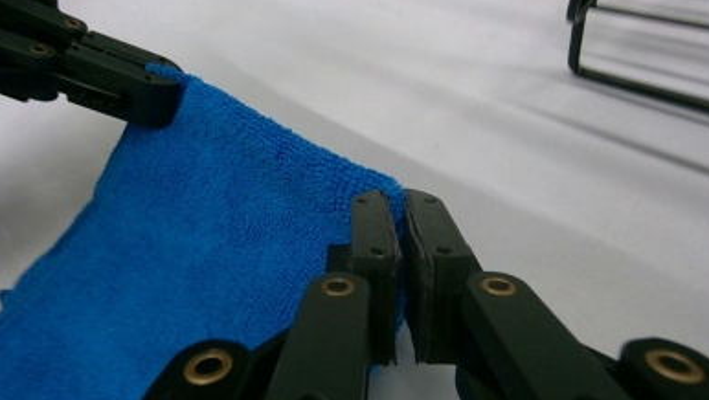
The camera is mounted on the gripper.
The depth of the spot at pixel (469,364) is 0.072 meters.
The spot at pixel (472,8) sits 0.213 meters from the camera.
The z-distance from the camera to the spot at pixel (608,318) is 0.119 meters.
